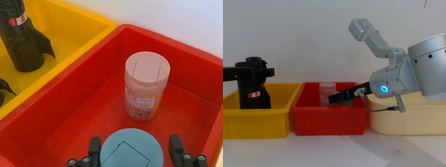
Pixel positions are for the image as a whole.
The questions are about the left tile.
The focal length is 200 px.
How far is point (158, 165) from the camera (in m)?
0.15
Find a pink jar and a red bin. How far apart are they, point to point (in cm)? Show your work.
Pink jar: pixel (146, 84), depth ~ 20.6 cm
Red bin: pixel (194, 66), depth ~ 26.4 cm
Gap in the image plane ~ 7.5 cm
Depth gap = 26.4 - 20.6 = 5.8 cm
Total distance = sqrt(gap in the image plane**2 + depth gap**2) = sqrt(7.5**2 + 5.8**2) = 9.5 cm
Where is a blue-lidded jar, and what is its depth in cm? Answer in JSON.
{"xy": [129, 165], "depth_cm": 15.3}
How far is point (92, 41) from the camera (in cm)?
26.5
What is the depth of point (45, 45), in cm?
31.0
